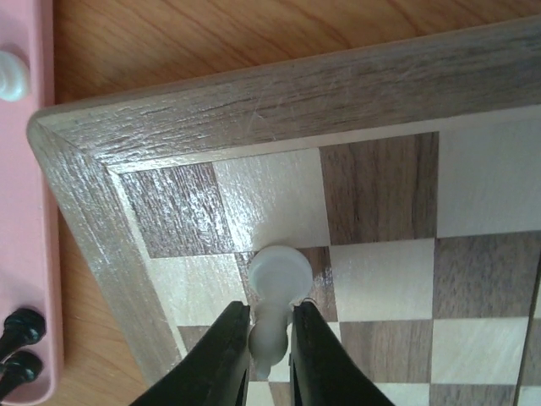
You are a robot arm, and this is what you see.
The spot at pixel column 501, row 226 is it farther from camera than the spot at pixel column 107, row 322?

Nope.

What is the distance between the camera and the spot at pixel column 103, row 30? Answer in a sentence.

Along the camera's viewing axis, the spot at pixel column 103, row 30 is 0.106 metres out.

What is the depth value of the spot at pixel column 174, row 96? Answer in a sentence.

The distance from the camera to the spot at pixel column 174, row 96 is 0.087 metres.

